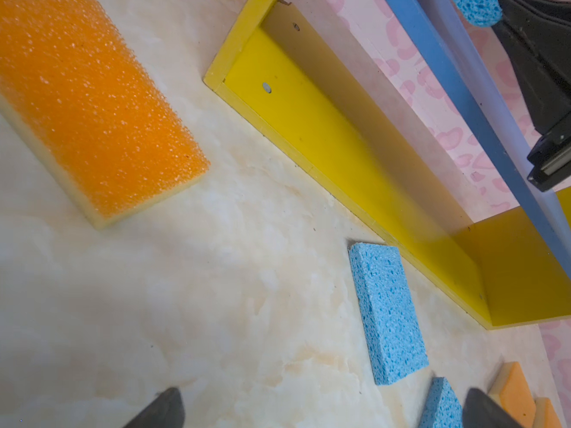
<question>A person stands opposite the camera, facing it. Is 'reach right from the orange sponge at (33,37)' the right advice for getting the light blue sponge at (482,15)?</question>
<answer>no</answer>
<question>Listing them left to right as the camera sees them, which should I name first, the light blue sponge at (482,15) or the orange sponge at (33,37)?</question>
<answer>the orange sponge</answer>
